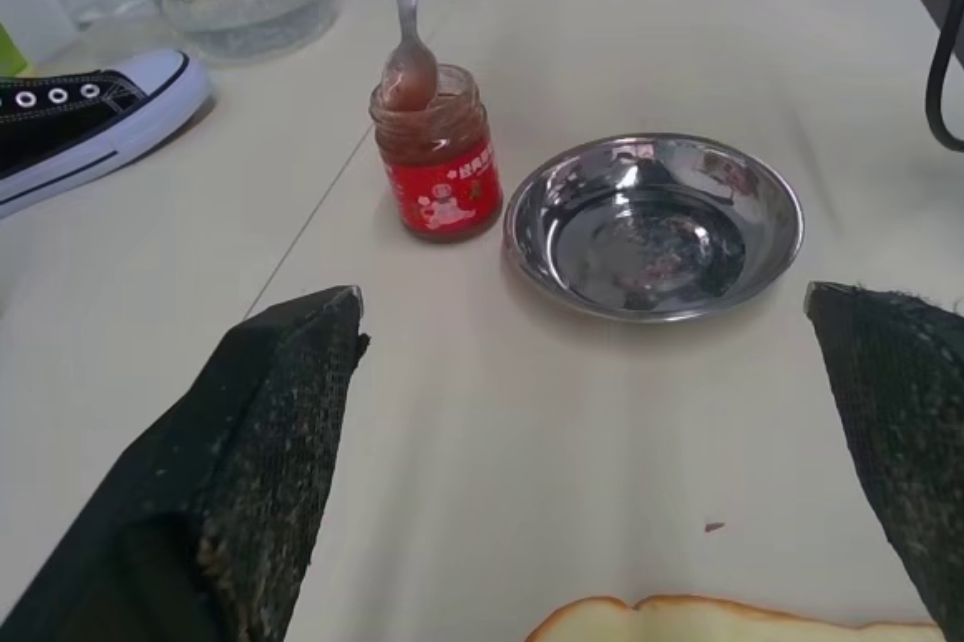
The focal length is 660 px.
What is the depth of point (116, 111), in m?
0.447
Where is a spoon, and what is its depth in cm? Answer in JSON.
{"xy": [410, 70], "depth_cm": 30.3}
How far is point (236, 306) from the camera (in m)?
0.338
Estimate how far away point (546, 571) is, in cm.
21.8
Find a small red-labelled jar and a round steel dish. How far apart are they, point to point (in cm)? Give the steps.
Small red-labelled jar: pixel (437, 151), depth ≈ 31.5 cm
Round steel dish: pixel (642, 226), depth ≈ 33.8 cm
Difference in the image plane ≈ 10.9 cm
Depth difference = 33.8 − 31.5 = 2.3 cm
Straight-line distance = √(difference in the image plane² + depth difference²) = √(10.9² + 2.3²) = 11.1 cm
